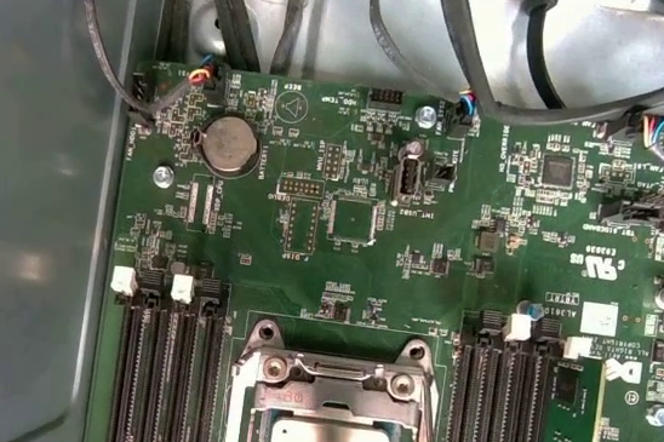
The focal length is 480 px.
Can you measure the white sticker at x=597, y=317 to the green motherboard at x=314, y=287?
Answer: approx. 107 millimeters
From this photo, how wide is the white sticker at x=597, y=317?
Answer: approx. 13 millimeters
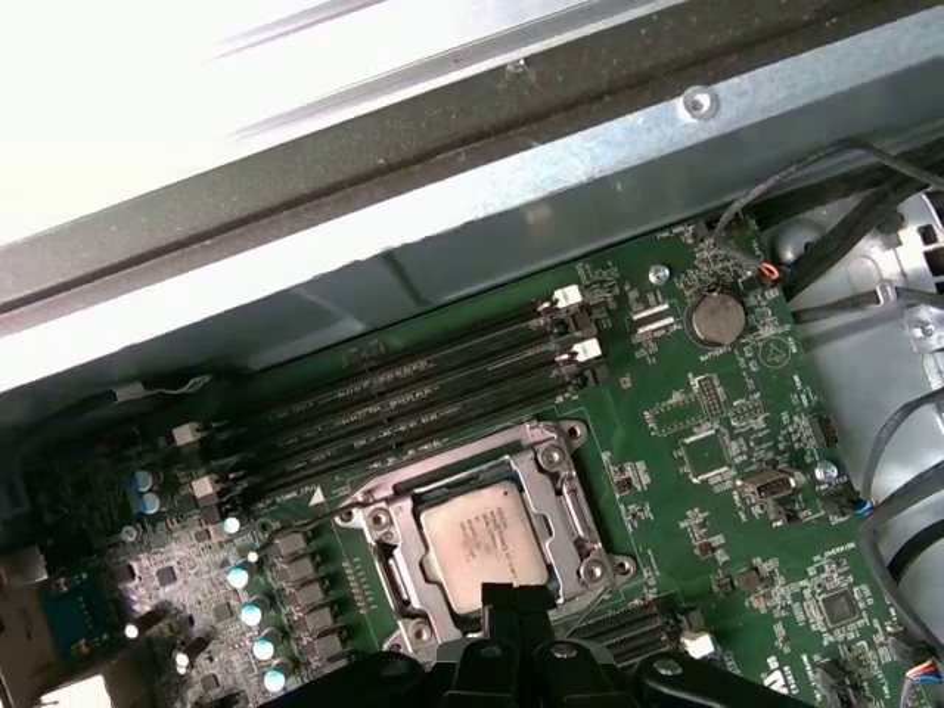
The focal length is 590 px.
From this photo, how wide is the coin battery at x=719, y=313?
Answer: approx. 21 millimeters
